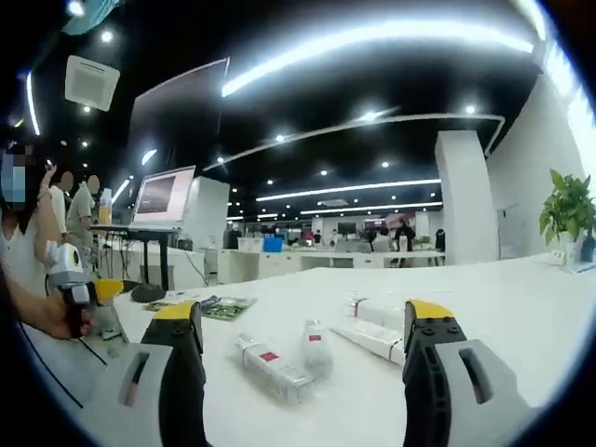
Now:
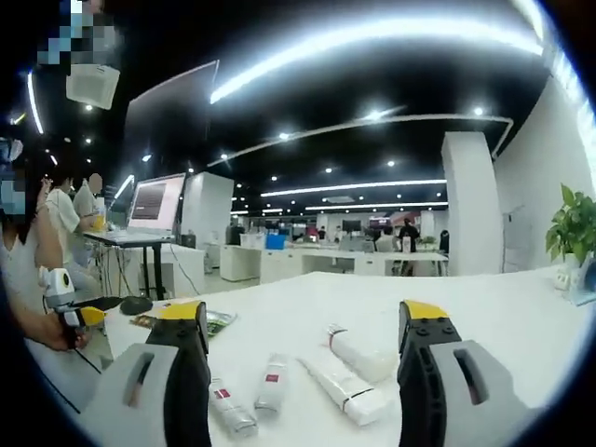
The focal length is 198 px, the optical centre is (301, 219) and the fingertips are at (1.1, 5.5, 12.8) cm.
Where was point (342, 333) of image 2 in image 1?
[366, 301]
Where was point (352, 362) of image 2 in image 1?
[382, 321]
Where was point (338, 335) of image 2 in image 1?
[363, 303]
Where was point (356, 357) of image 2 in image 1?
[383, 317]
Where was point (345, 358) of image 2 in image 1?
[373, 320]
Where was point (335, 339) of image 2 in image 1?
[361, 306]
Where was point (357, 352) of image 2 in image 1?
[385, 312]
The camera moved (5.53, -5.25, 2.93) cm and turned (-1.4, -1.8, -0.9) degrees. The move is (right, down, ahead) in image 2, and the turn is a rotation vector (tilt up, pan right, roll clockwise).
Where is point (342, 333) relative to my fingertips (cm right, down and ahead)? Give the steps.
Same point in image 1: (366, 301)
Lens distortion: too large to triangulate
Depth ≈ 29.9 cm
Right of the camera ≈ 7.1 cm
Down from the camera ≈ 20.1 cm
Offset = (right, down, depth) - fingertips = (7.1, 20.1, 29.9) - (1.1, 5.5, 12.8) = (6.0, 14.6, 17.1) cm
Between the fingers? no
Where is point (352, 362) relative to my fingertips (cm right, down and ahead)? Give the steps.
Same point in image 1: (382, 321)
Lens distortion: too large to triangulate
Depth ≈ 23.1 cm
Right of the camera ≈ 7.6 cm
Down from the camera ≈ 21.5 cm
Offset = (right, down, depth) - fingertips = (7.6, 21.5, 23.1) - (1.1, 5.5, 12.8) = (6.5, 16.0, 10.3) cm
Between the fingers? no
